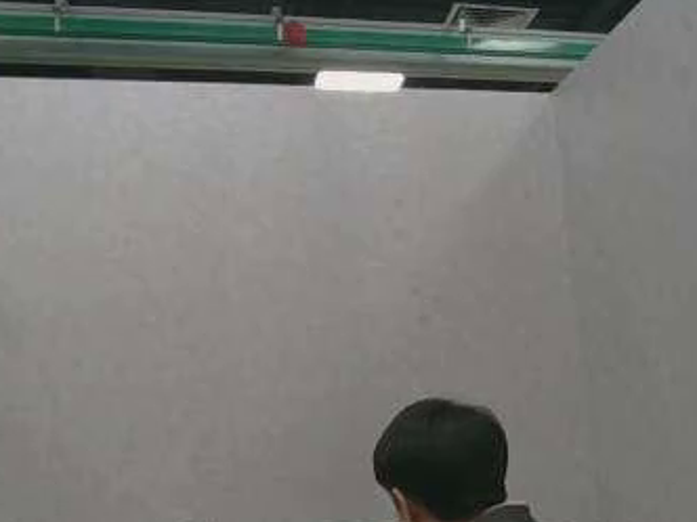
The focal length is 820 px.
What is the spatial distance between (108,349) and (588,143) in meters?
1.372

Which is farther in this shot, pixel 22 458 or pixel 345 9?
pixel 345 9

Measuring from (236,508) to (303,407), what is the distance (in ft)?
0.993

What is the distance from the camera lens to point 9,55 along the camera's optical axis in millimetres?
3977

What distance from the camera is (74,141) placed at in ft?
7.044

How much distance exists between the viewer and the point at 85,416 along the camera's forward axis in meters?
1.971

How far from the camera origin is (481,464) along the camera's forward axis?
3.859ft

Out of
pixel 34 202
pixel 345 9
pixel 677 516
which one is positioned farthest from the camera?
pixel 345 9

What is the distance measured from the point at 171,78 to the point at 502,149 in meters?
2.641

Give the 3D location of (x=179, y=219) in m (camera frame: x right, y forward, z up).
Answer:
(-0.432, 2.149, 0.103)

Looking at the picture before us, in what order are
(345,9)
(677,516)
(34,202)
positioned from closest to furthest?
(677,516) < (34,202) < (345,9)

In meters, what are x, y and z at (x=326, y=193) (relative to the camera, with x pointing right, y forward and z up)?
(-0.057, 2.252, 0.175)

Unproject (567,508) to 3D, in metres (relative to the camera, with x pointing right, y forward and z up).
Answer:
(0.598, 2.163, -0.673)

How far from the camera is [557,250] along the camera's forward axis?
2352mm

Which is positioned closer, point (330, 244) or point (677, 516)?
point (677, 516)

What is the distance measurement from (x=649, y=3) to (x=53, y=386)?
1.655 metres

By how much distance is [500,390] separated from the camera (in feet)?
7.234

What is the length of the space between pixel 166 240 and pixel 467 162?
2.827ft

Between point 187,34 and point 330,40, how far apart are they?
696mm

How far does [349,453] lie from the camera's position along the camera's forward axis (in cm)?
207.9

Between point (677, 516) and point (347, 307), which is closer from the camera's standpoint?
point (677, 516)

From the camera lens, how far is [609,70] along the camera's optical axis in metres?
2.158

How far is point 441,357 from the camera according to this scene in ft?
7.210
